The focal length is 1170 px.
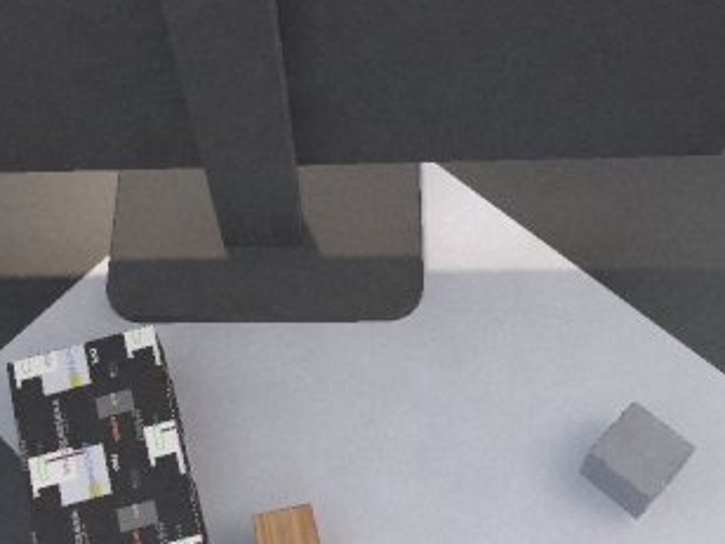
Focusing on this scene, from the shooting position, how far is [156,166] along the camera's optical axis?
77.1cm

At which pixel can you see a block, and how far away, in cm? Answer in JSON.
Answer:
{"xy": [636, 460], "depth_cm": 70.9}

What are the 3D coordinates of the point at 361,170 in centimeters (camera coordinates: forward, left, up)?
(84.4, 0.1, 7.2)

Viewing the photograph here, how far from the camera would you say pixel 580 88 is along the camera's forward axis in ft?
2.308

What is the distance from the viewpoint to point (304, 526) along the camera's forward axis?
69.9 centimetres

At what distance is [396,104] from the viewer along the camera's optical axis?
71.5 centimetres

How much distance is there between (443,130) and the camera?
74.0 centimetres

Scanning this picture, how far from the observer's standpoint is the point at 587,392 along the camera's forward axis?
77.5 cm

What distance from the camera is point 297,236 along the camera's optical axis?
0.804 meters

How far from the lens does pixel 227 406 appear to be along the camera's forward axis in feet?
2.538

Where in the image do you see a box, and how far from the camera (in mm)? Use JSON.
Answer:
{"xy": [111, 493], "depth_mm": 687}
